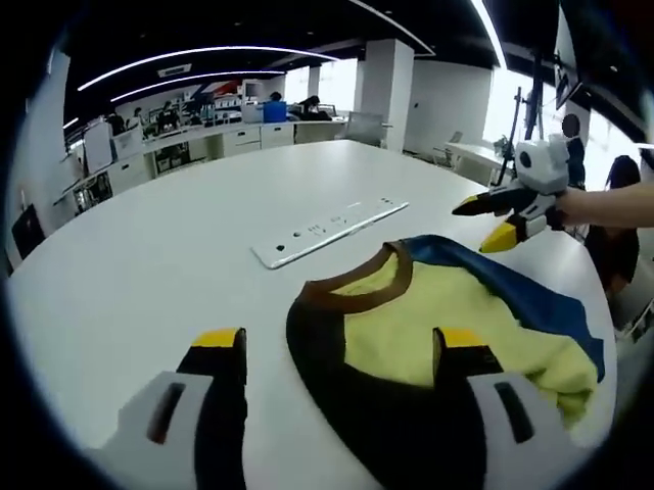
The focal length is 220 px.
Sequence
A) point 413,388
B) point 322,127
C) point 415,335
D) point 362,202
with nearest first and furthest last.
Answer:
point 413,388 < point 415,335 < point 362,202 < point 322,127

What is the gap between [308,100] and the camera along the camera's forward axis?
309.0 cm

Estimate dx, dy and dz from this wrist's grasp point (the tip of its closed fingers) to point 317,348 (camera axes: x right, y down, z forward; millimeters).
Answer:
(-13, 33, 25)

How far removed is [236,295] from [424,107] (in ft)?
17.03

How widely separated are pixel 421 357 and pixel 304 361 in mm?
89

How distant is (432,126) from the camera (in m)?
3.96

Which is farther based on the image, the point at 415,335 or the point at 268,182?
the point at 268,182

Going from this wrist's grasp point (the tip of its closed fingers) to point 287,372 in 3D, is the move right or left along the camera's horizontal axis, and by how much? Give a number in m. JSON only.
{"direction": "left", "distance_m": 0.036}

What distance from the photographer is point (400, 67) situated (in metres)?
3.03

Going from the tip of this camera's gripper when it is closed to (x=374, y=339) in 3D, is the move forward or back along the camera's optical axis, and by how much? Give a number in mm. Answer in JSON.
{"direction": "forward", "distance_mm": 36}

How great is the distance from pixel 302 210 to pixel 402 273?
0.19 meters

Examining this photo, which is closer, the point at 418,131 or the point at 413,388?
the point at 413,388

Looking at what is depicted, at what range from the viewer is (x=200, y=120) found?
3888mm

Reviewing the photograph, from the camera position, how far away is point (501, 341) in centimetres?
14.8

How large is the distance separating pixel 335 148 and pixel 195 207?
0.61 meters

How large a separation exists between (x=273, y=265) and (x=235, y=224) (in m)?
0.12

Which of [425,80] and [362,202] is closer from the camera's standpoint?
[362,202]

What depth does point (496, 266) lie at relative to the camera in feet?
0.76

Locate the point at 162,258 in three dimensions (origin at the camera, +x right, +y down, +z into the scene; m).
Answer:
(-0.240, 0.026, 0.224)

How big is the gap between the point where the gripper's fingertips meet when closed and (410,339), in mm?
77

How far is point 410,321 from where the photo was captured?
0.575ft

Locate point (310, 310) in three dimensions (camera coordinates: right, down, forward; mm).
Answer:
(-24, 62, 180)

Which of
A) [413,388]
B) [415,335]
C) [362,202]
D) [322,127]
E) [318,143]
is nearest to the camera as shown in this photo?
[413,388]

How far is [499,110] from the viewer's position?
2.82 m

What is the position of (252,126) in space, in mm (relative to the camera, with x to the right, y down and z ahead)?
(-845, -1137, 1825)

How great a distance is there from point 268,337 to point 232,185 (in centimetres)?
38.6

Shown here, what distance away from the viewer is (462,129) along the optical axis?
11.664ft
